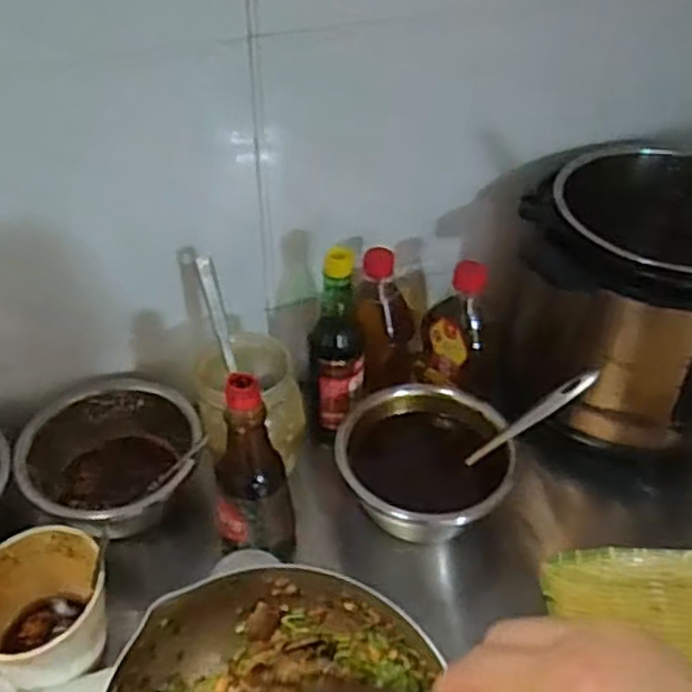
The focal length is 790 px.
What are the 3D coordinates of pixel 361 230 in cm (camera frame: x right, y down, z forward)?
(1.6, -12.6, 86.6)

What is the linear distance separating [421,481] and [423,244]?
282mm

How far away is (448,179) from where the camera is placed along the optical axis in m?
0.870

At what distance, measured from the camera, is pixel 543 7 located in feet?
2.626

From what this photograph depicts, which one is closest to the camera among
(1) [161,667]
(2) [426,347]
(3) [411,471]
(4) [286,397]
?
(1) [161,667]

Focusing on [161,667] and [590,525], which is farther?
[590,525]

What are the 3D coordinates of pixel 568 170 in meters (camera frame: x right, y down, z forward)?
(0.225, -0.178, 0.806)

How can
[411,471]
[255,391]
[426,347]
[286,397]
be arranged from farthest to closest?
[411,471]
[426,347]
[286,397]
[255,391]

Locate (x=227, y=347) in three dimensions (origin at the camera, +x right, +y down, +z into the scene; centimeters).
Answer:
(-11.8, 0.2, 79.4)

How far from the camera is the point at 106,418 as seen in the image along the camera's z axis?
2.731ft

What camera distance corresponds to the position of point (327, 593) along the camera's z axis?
49.5cm

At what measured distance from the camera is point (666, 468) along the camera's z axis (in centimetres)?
96.8

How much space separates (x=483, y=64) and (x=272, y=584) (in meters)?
0.572

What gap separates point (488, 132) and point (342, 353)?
287 mm

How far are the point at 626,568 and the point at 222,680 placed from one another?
0.419m

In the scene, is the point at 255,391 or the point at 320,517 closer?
the point at 255,391

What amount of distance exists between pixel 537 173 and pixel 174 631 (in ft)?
1.893

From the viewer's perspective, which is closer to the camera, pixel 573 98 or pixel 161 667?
pixel 161 667

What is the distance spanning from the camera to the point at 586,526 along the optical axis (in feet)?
2.970

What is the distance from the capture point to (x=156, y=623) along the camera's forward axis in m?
0.445

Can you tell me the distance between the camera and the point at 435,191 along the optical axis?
875 millimetres

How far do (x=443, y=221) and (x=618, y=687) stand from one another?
0.689 m

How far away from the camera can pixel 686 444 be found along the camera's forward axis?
971 mm
